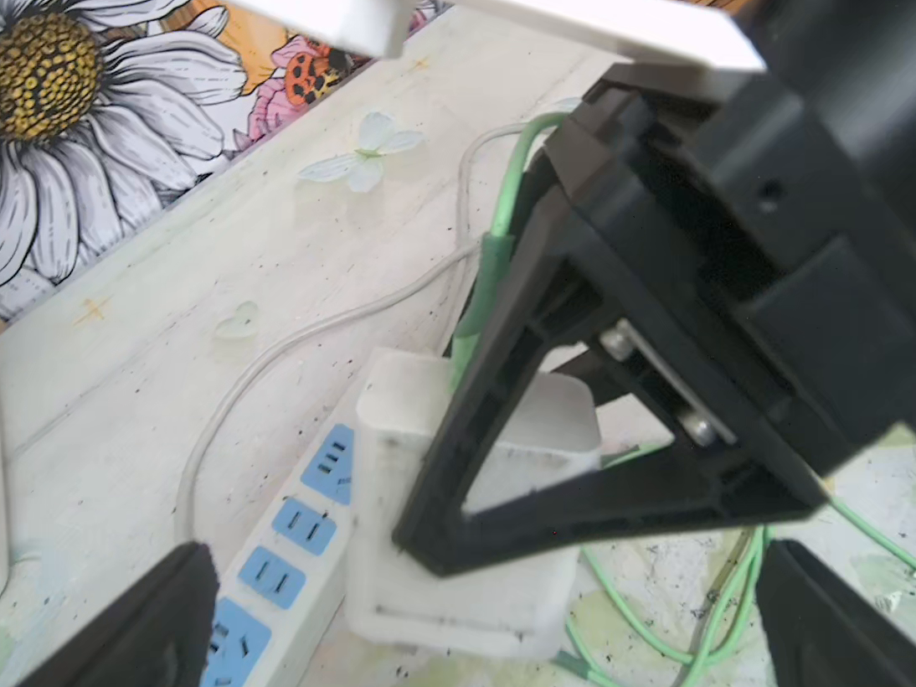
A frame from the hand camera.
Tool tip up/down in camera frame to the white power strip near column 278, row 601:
down
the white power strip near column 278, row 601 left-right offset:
0.101 metres left
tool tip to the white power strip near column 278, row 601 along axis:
0.106 metres
